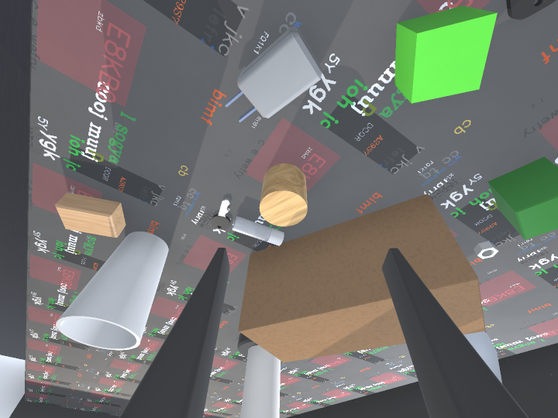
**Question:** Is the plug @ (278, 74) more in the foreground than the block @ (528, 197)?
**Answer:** yes

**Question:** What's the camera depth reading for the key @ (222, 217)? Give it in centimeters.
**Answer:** ~25.7 centimeters

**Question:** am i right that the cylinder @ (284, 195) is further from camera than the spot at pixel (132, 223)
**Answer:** no

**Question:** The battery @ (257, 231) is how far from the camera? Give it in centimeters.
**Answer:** ~25.4 centimeters

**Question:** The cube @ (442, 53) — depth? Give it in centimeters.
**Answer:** ~13.2 centimeters

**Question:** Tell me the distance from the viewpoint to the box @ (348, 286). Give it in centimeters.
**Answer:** ~20.8 centimeters

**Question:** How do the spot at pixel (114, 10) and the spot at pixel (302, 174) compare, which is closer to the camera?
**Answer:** the spot at pixel (114, 10)

